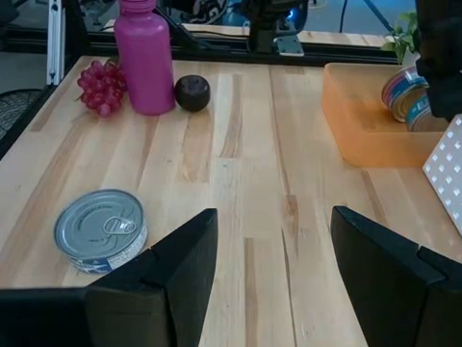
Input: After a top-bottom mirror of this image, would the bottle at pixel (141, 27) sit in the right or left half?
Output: Left.
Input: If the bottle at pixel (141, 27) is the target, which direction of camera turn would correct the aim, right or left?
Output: Left.
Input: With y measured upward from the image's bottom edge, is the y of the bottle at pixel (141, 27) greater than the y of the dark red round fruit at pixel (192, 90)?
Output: Yes.
